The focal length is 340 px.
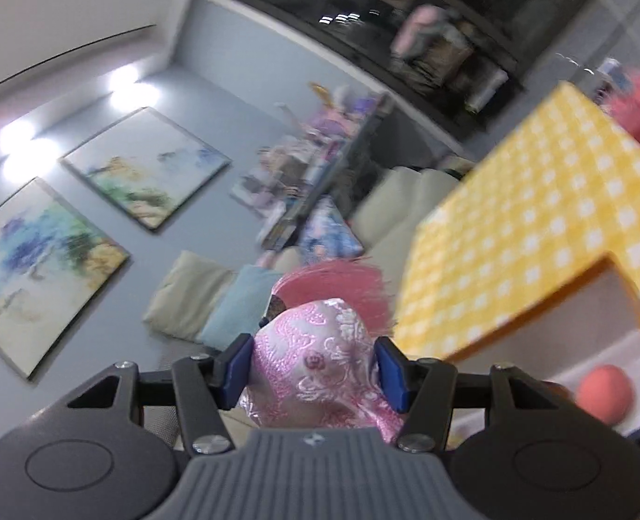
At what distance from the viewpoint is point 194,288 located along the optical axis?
1.47 metres

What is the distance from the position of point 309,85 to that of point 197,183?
1186 mm

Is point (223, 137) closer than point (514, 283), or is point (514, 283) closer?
point (514, 283)

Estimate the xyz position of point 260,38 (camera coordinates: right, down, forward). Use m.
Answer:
(-0.450, -1.690, 2.258)

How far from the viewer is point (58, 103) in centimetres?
153.2

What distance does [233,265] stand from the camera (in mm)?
1768

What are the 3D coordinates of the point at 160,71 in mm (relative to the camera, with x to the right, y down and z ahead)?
(-1313, -1561, 2359)

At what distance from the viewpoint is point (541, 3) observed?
1.51 meters

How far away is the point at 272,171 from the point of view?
2.03m

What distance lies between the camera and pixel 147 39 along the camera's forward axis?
216.0cm

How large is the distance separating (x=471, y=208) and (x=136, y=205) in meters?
1.59

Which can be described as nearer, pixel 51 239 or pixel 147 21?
pixel 51 239

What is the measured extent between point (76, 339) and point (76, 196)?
77.7cm

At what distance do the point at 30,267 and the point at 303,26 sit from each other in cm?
231.7

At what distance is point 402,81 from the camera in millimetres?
2257

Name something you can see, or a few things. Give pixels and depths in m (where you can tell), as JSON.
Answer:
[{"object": "pink tassel", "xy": [335, 283]}, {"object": "pink brocade pouch", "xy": [316, 352], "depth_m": 0.115}, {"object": "orange ball", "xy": [605, 392]}]

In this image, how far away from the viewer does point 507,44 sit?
1.76 meters

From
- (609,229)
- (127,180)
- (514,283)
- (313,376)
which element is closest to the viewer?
(313,376)
